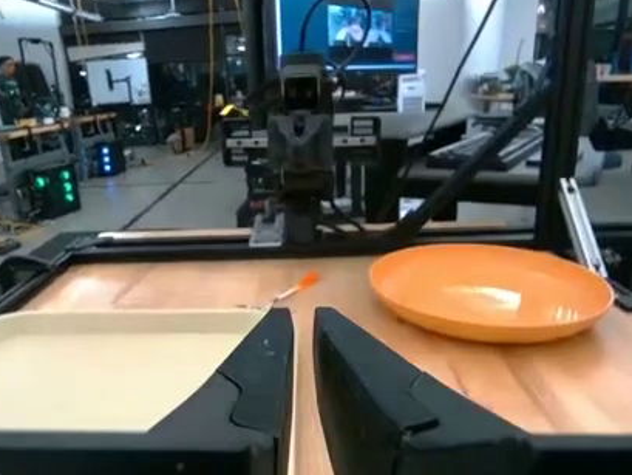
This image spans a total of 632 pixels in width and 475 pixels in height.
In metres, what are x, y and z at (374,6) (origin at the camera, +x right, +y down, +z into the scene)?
(0.132, -0.539, 1.208)

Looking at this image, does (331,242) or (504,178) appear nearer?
(331,242)

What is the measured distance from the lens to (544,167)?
0.759 meters

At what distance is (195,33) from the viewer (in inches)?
205.69

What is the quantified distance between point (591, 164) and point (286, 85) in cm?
67.5

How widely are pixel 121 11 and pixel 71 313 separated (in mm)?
5589

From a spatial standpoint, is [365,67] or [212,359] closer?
[212,359]

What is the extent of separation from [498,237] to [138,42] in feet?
17.459

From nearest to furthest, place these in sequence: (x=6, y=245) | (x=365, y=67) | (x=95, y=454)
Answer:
(x=95, y=454)
(x=365, y=67)
(x=6, y=245)

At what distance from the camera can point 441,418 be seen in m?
0.063

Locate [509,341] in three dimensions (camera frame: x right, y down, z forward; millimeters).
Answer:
(178, 97, 490)

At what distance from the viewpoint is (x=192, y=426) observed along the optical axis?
58 millimetres

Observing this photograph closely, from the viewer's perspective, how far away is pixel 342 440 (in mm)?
83

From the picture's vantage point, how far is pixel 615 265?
0.797m

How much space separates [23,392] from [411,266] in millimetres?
461

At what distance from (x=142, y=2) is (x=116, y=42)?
509 millimetres

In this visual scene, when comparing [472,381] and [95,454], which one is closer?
[95,454]

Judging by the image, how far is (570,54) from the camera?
693 mm

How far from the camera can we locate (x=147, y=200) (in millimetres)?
4292

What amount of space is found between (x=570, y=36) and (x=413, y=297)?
39.8cm

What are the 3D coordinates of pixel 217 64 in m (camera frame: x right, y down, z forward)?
(-1.067, -1.846, 5.290)

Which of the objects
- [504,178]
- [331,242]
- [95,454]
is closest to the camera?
[95,454]

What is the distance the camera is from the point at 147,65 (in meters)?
5.212
